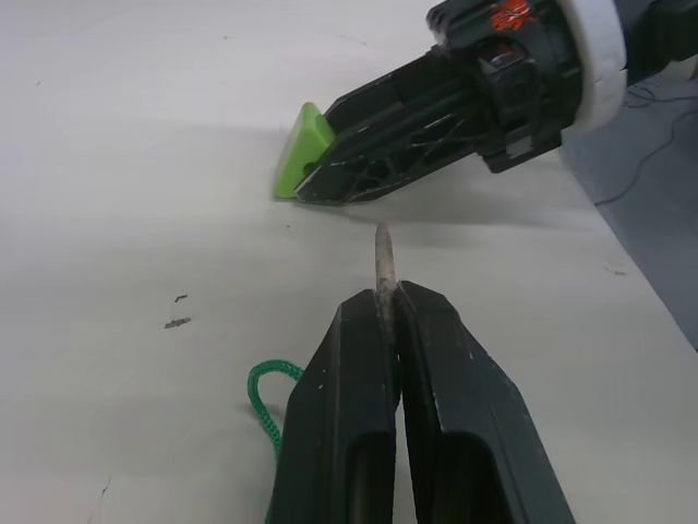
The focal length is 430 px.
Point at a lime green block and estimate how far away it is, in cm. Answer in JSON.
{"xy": [311, 137], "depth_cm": 16.4}
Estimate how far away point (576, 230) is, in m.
0.179
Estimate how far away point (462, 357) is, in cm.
6.9
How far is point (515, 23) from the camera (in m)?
0.129
